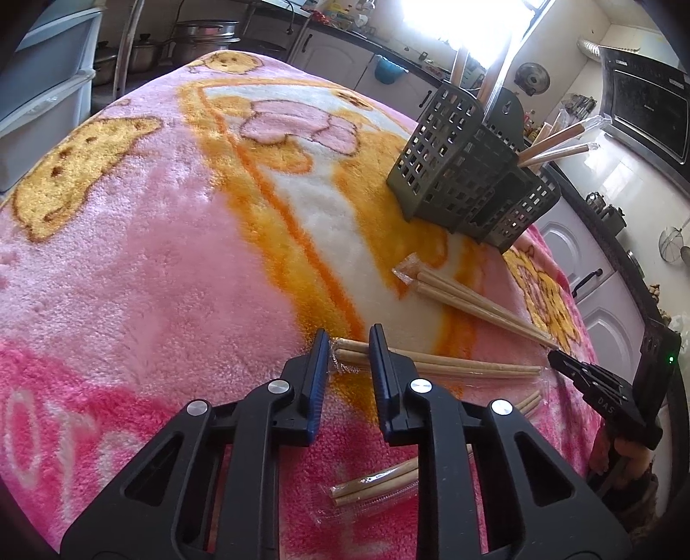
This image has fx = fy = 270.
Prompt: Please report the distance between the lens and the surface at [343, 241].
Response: The camera is 16.9 centimetres from the surface at [343, 241].

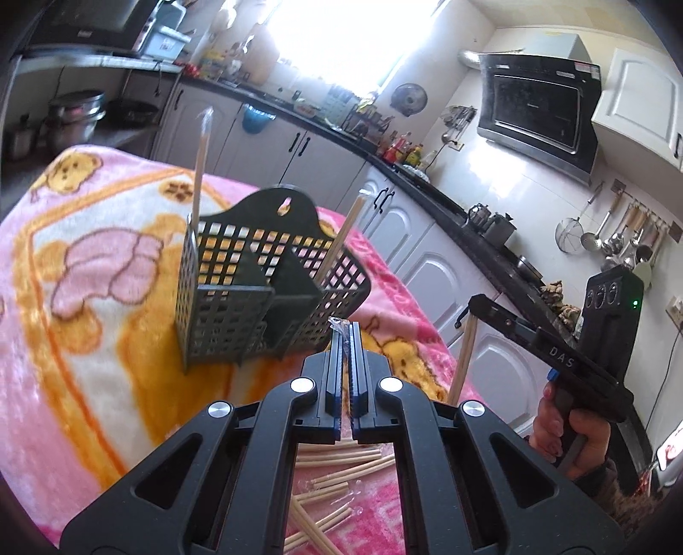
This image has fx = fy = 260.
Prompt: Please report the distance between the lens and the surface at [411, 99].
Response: The camera is 174.5 centimetres from the surface at [411, 99].

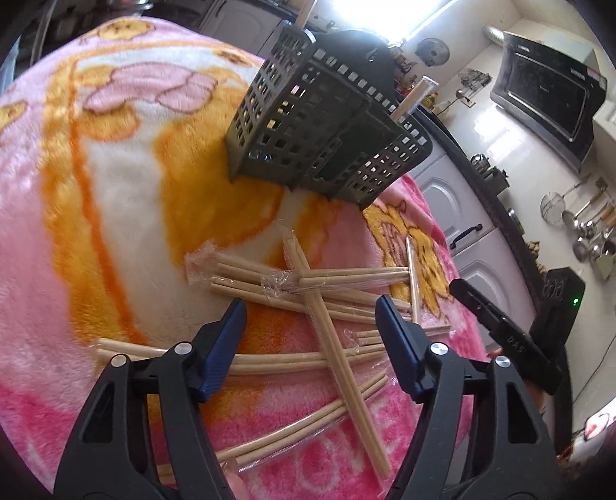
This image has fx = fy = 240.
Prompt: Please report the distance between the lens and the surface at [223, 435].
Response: The camera is 8.0 centimetres from the surface at [223, 435].

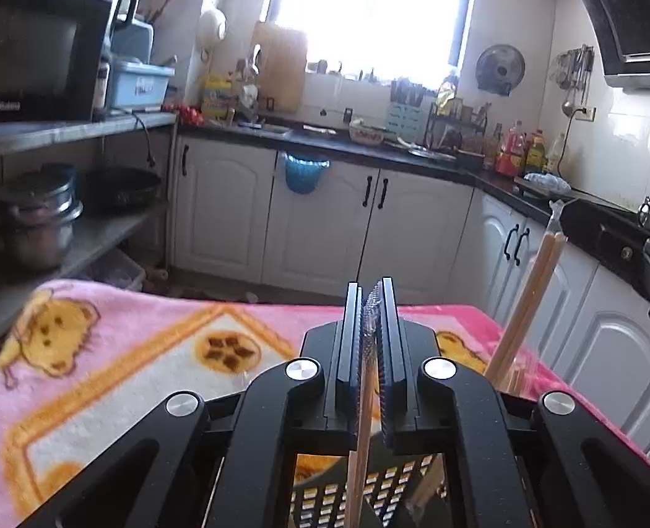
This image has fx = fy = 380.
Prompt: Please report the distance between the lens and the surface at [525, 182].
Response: The camera is 124.3 centimetres from the surface at [525, 182].

